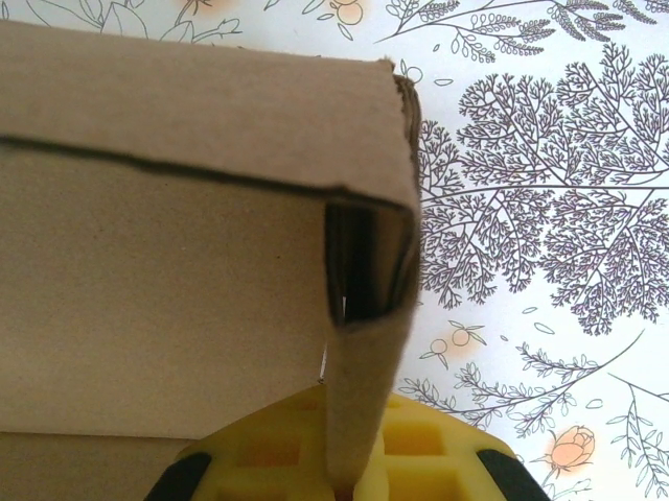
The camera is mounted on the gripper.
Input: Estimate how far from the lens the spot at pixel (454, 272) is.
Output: 15 centimeters
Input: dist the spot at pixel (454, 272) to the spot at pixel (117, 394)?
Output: 13 centimeters
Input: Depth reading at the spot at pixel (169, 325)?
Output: 13 centimeters
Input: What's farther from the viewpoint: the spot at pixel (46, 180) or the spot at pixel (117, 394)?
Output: the spot at pixel (117, 394)
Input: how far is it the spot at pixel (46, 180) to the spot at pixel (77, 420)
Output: 9 centimeters
